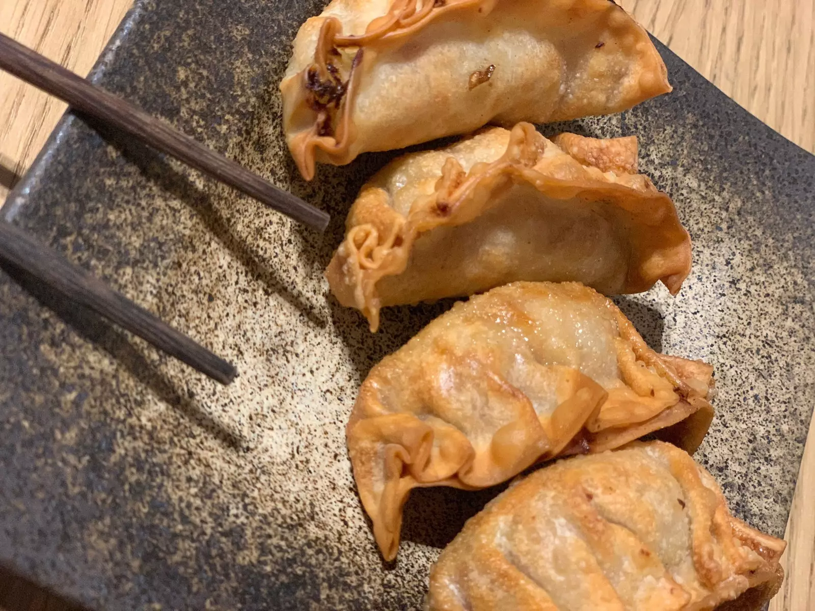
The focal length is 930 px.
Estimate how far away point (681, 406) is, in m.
0.209
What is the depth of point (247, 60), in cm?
20.2
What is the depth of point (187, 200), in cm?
19.2
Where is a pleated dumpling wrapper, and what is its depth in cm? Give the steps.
Position in the image: (513, 396)
Opposite edges: (350, 438), (708, 366)
Size in pixels = sqrt((708 - 350)^2 + (438 - 366)^2) = 365 px
True size: about 7.8 cm
Distance from the camera = focal length * true size / size in pixels = 930 * 7.8 / 365 = 19.9 cm
